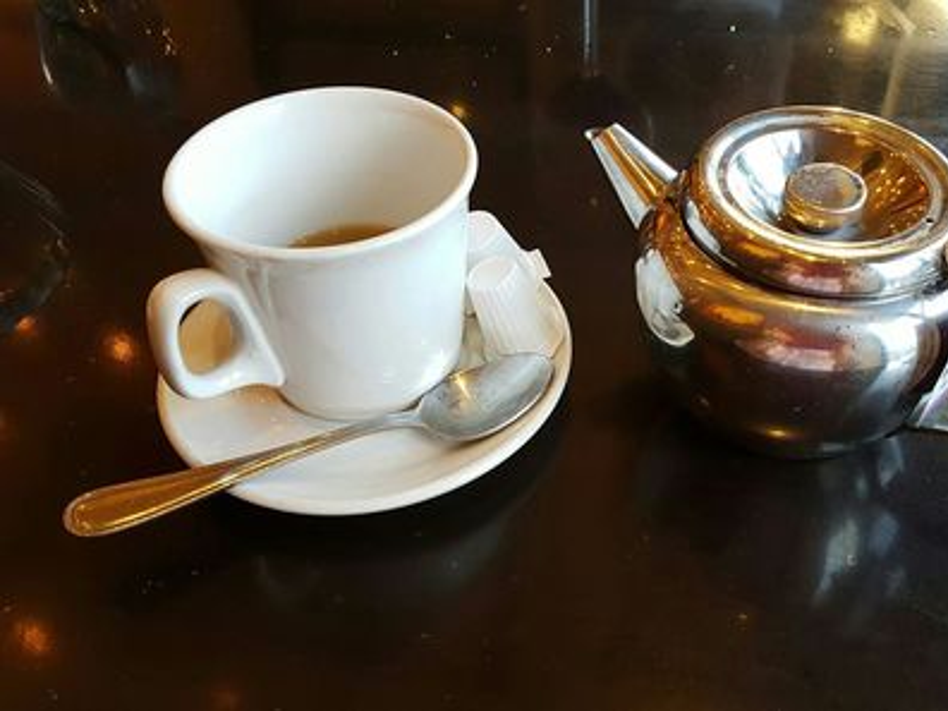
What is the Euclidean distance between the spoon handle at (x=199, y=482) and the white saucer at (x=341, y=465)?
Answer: I get 4.3 cm.
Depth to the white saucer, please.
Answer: 44.8 cm from the camera.
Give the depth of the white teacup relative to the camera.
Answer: 42.2 cm or so.
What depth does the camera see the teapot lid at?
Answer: Around 43.1 cm.
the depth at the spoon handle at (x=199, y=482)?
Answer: The spoon handle at (x=199, y=482) sits about 42.8 cm away.
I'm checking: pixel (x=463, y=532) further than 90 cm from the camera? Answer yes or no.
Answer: No.
